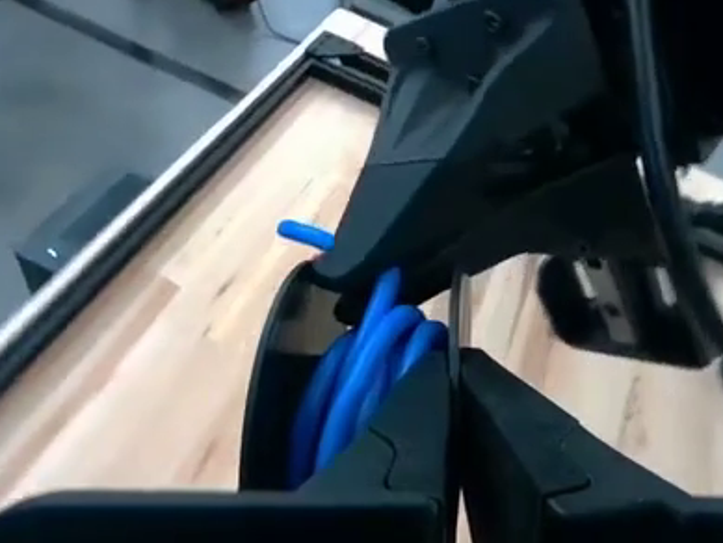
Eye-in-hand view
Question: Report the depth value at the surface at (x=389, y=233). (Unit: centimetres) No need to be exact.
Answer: 13 cm from the camera.

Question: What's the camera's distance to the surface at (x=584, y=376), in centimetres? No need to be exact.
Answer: Approximately 59 cm.

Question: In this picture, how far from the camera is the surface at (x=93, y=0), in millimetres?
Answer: Roughly 2100 mm from the viewpoint.

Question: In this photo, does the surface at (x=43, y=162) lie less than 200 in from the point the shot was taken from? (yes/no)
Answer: yes

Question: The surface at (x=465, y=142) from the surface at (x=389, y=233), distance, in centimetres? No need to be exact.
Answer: 3 cm

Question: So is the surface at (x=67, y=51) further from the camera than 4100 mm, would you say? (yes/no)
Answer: no

